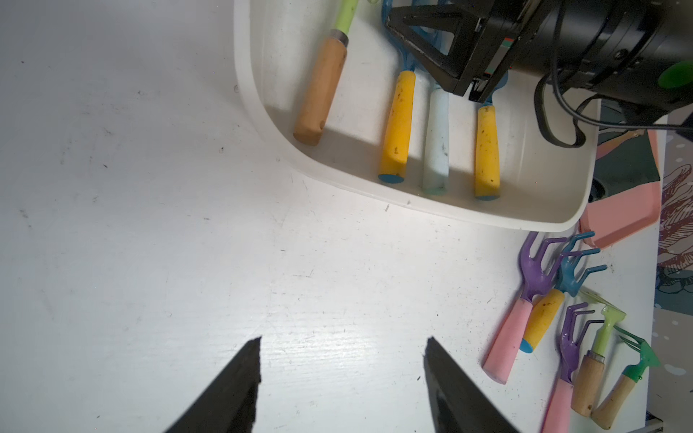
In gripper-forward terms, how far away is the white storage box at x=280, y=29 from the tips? 182 mm
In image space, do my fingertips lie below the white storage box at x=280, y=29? yes
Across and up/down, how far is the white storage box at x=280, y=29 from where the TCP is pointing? left: 51 mm; up: 123 mm
